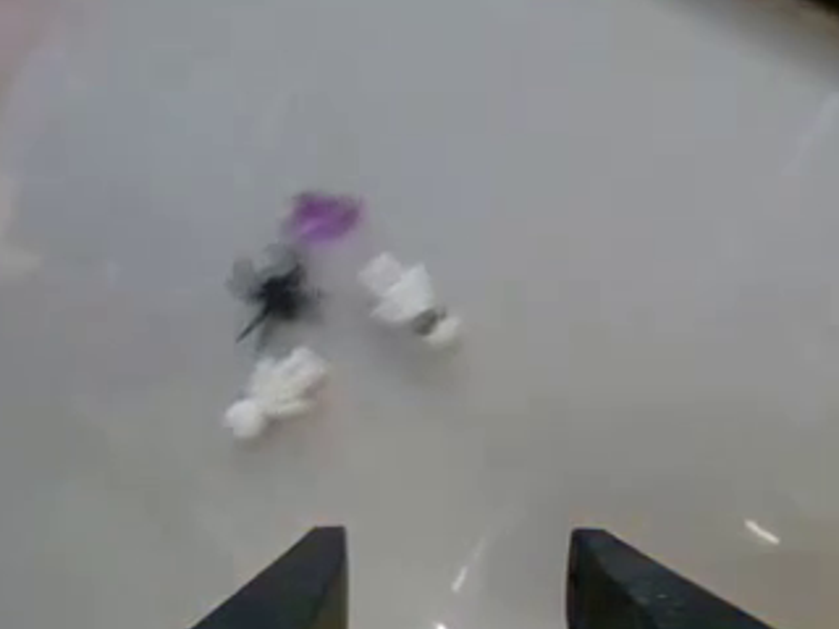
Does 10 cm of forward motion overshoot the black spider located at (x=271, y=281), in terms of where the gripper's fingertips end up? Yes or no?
no
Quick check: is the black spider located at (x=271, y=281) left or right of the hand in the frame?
left
